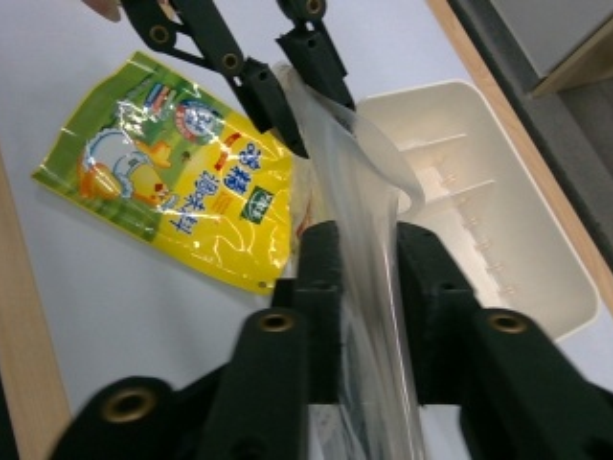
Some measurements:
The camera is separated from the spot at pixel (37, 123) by 13.8 inches.
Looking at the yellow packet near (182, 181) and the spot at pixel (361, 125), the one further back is the yellow packet near (182, 181).
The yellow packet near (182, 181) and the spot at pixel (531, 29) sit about 59.4 inches from each other.
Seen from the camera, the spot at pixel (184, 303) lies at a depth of 12.9 inches.
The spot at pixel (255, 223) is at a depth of 14.2 inches.
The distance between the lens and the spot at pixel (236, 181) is 14.5 inches.
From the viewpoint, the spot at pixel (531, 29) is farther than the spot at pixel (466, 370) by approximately 51.8 inches.
